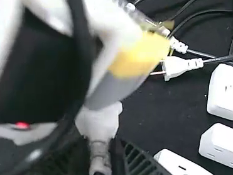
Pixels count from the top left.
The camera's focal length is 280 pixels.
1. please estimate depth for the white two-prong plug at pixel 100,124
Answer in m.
0.126 m
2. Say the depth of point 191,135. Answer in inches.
9.9 in
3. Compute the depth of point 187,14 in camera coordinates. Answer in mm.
319 mm
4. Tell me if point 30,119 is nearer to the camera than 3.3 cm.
No
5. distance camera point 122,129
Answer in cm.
24.2 cm
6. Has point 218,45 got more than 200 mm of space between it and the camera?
Yes
